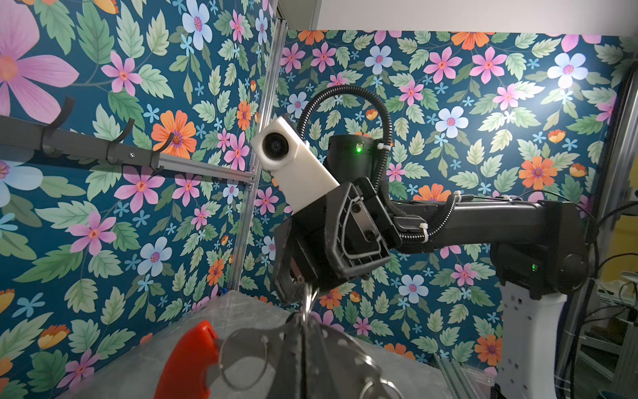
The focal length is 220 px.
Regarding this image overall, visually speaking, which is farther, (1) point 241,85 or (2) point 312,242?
(1) point 241,85

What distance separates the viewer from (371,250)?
17.0cm

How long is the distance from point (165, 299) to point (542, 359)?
76.4 cm

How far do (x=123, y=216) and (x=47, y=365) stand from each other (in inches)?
9.66

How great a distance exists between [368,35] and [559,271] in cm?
77.2

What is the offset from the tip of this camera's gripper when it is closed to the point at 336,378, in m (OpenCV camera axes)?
(0.010, -0.004, -0.030)

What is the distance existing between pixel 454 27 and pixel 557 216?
2.293 feet

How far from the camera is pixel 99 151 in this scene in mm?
346

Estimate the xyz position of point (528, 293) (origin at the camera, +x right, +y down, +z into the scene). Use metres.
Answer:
(0.349, 0.133, 0.348)

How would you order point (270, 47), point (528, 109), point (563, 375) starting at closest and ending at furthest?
point (563, 375) < point (528, 109) < point (270, 47)

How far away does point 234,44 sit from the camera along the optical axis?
2.031 feet

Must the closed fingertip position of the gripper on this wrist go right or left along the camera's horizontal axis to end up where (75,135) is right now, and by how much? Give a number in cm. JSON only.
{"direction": "left", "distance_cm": 32.2}

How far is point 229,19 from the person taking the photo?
58.5cm

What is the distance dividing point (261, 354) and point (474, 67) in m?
0.896

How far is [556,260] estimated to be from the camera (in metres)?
0.302

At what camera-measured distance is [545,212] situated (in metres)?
0.302

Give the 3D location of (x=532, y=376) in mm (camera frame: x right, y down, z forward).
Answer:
(354, 253, 347)

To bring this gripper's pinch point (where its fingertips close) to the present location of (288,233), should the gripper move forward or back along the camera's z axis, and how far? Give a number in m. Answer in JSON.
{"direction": "forward", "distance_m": 0.080}

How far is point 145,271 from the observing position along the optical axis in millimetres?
508

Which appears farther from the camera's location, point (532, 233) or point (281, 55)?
point (281, 55)

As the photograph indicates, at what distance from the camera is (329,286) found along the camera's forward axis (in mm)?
189

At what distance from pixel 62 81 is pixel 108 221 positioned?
220 mm

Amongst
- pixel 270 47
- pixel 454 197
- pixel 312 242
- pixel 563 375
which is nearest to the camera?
pixel 312 242

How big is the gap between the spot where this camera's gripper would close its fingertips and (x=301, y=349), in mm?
20

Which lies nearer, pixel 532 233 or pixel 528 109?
pixel 532 233

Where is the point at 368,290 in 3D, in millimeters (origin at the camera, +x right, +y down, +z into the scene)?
(215, 284, 769)

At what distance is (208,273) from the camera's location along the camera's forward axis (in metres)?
0.725
